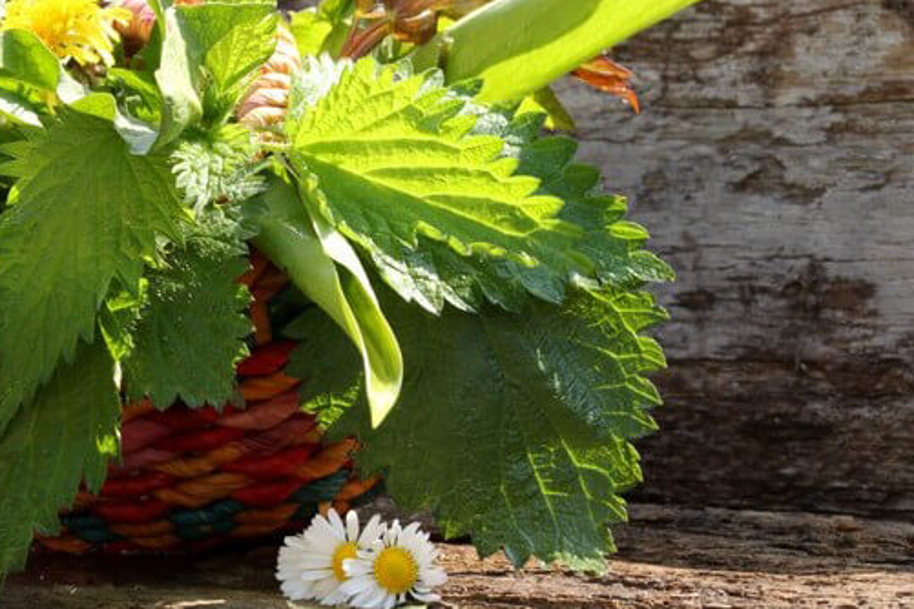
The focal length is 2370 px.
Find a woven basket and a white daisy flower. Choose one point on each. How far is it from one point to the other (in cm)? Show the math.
Woven basket: at (159, 445), depth: about 52.1 cm
White daisy flower: at (323, 557), depth: about 52.5 cm
Difference in the image plane: about 4.4 cm
Depth difference = 52.5 - 52.1 = 0.4 cm
Straight-line distance = sqrt(difference in the image plane^2 + depth difference^2) = sqrt(4.4^2 + 0.4^2) = 4.4 cm
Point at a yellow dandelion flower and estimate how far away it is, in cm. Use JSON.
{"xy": [70, 11], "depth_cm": 52.1}
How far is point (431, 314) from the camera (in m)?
0.514
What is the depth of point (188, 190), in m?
0.485
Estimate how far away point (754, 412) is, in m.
0.670
